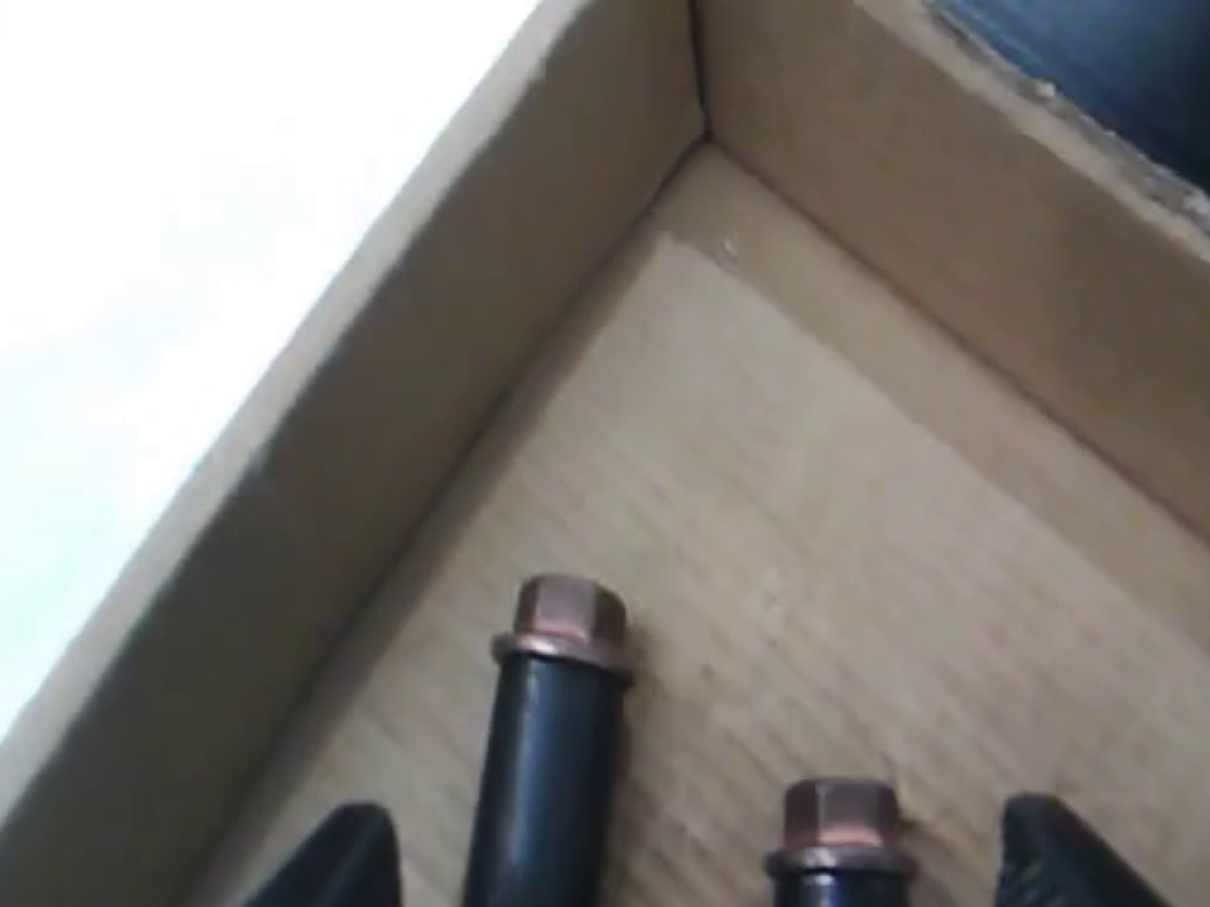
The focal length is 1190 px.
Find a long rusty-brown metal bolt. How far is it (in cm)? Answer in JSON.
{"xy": [564, 655], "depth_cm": 14.4}
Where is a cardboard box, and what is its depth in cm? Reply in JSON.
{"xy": [985, 482], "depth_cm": 16.9}
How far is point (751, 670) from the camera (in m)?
0.160
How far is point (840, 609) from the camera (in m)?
0.162
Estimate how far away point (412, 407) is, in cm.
15.2
